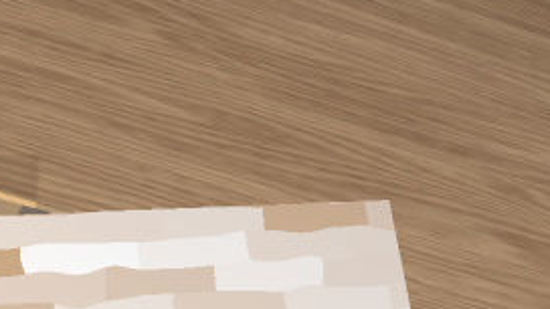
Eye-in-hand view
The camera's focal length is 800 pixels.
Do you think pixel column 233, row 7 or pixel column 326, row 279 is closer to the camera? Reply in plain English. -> Closer: pixel column 326, row 279
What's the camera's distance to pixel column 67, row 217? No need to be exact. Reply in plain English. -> Its depth is about 472 millimeters.
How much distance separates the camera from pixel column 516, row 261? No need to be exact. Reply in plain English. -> The camera is 1302 millimeters from pixel column 516, row 261.
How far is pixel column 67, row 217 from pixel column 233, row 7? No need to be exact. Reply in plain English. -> Estimated: 1083 millimeters.
